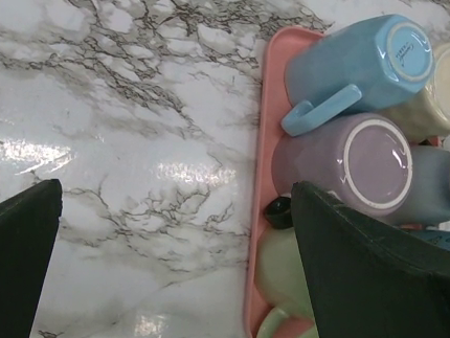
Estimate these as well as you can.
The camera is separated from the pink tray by 407 mm.
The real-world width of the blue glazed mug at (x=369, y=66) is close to 70 mm.
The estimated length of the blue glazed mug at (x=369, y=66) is 124 mm.
